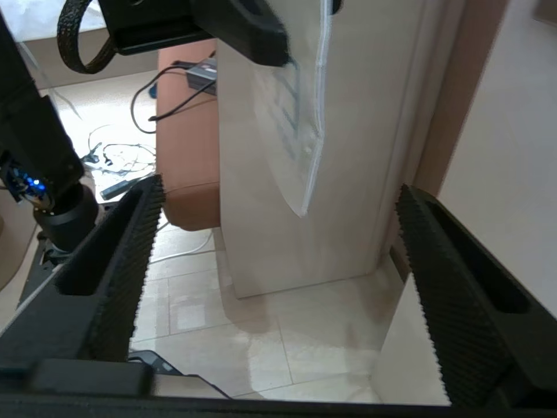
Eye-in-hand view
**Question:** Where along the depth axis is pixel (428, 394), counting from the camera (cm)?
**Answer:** 61.9

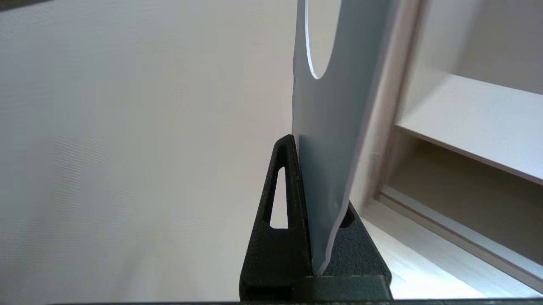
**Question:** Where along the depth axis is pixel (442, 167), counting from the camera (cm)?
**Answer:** 121.9

